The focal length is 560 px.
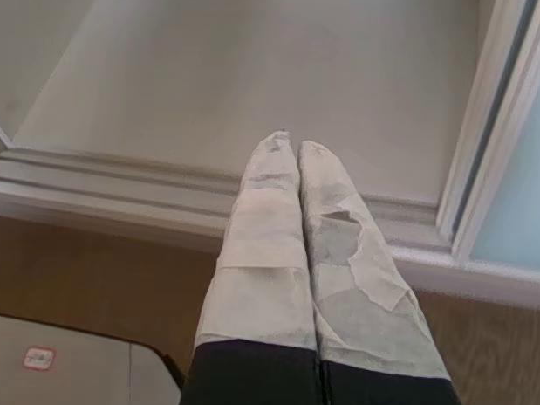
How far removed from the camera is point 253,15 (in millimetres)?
1152

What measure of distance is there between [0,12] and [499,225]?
859 millimetres

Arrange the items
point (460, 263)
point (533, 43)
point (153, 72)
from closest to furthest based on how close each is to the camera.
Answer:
point (533, 43)
point (460, 263)
point (153, 72)

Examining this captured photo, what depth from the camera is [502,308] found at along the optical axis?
2.854 feet

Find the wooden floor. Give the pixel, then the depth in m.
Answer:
[72, 289], 0.956 m

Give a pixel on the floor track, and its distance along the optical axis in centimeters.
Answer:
(117, 181), 97.3 centimeters

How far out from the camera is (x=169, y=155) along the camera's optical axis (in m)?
0.99

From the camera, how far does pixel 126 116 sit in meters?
1.04

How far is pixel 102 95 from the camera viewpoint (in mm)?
1074

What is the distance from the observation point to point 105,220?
974mm

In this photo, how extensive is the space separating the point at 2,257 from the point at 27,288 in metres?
0.09

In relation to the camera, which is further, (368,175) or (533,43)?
(368,175)

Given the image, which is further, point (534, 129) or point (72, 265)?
point (72, 265)

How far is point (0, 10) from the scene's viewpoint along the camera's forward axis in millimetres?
929

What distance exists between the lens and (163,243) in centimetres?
98.5

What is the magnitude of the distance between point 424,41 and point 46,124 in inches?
28.93

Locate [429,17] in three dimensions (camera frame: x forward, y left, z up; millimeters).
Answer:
(1080, -304, 355)

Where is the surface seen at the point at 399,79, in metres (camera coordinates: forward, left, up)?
(1.031, -0.234, 0.225)

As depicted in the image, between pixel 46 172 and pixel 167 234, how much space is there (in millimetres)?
258
